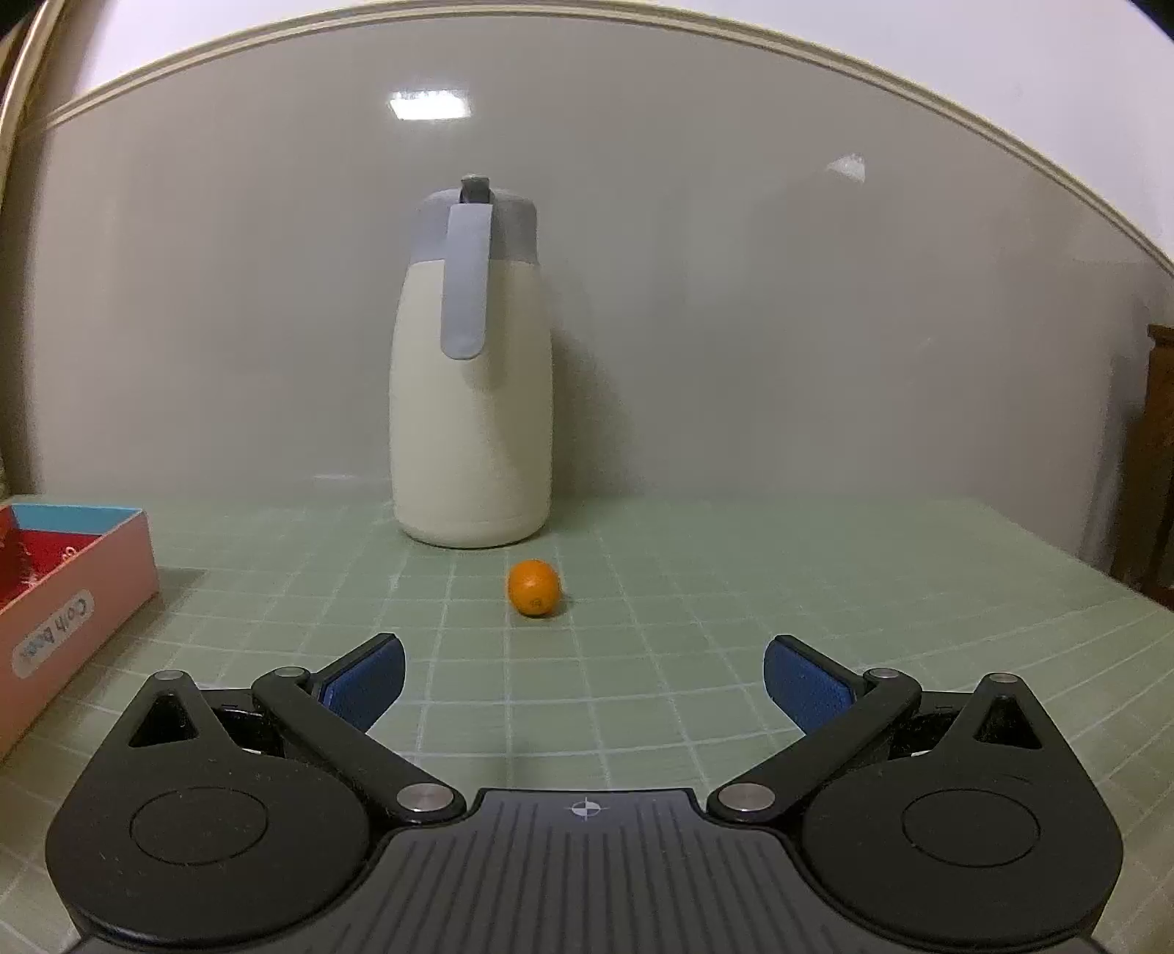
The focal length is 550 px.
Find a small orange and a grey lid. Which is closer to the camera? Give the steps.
Small orange: at (534, 588), depth ≈ 30.0 cm
Grey lid: at (516, 230), depth ≈ 35.4 cm
Depths: 30.0 < 35.4
Closer to the camera: small orange
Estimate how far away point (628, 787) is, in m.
0.186
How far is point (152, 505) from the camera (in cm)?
44.8
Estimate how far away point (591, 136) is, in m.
0.453
